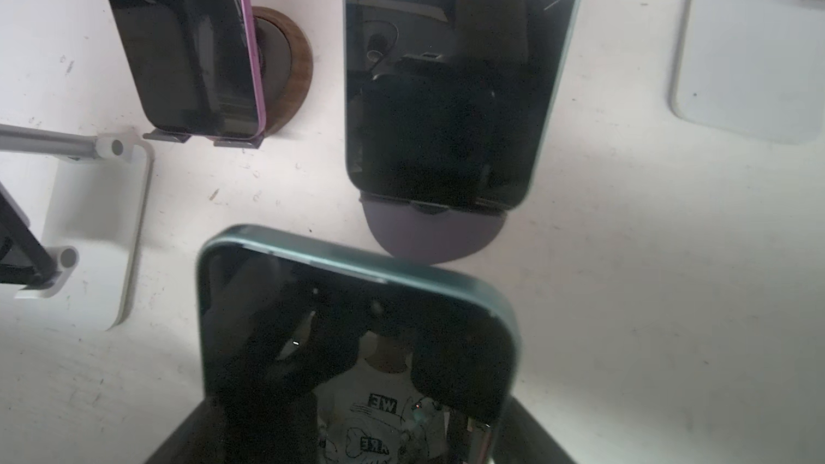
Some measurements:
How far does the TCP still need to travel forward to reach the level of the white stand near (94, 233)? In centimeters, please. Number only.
13.7

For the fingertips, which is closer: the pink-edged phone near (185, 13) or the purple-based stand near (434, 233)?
purple-based stand

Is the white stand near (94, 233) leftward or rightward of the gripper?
left

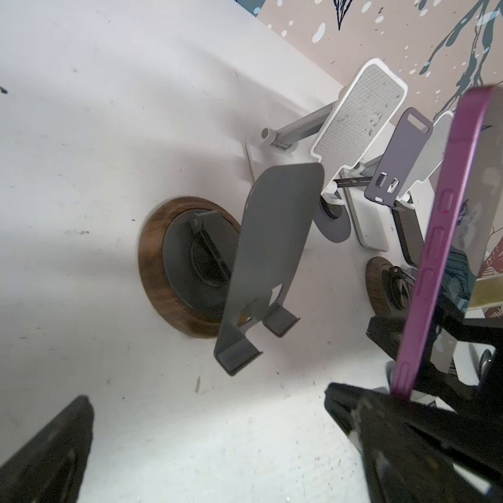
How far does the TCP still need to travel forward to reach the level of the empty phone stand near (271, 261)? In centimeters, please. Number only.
7.1

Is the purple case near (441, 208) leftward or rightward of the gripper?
right

